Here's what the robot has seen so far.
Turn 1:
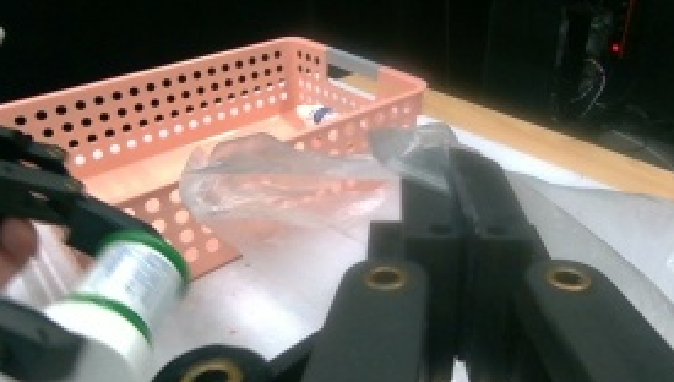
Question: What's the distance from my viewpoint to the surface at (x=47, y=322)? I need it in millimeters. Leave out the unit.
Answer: 181

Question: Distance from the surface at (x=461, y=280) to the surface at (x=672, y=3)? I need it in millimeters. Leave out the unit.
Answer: 1960

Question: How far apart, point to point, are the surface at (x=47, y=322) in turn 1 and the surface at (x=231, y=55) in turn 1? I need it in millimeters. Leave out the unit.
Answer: 406

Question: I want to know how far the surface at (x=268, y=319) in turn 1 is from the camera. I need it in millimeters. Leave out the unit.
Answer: 334

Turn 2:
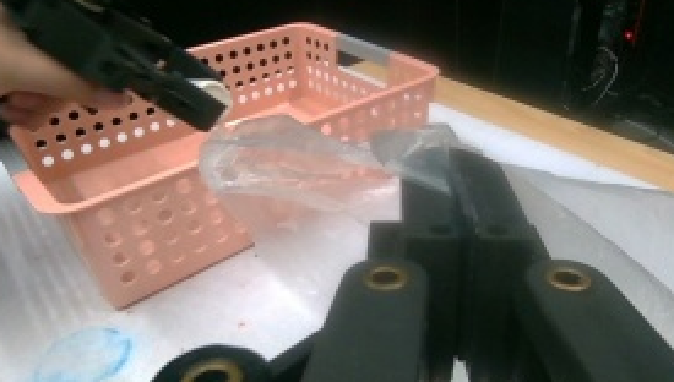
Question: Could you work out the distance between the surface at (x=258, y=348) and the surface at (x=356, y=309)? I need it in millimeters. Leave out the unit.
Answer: 252

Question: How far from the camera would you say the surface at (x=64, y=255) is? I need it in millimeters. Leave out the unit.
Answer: 395

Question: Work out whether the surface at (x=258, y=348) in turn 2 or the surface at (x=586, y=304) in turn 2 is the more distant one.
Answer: surface at (x=258, y=348) in turn 2

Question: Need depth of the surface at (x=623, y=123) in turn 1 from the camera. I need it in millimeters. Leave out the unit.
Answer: 1828

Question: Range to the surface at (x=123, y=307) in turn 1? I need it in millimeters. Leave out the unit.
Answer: 195

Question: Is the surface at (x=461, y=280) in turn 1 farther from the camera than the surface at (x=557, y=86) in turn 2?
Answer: No

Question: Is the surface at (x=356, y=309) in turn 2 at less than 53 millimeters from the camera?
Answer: No

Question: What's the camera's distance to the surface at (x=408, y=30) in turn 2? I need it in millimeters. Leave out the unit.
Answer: 1499

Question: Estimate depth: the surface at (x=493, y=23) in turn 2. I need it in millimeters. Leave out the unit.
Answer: 1459

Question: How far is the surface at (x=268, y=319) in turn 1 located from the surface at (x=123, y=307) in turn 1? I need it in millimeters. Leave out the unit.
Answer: 148

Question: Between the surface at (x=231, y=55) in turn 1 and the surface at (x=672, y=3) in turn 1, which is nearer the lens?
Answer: surface at (x=231, y=55) in turn 1

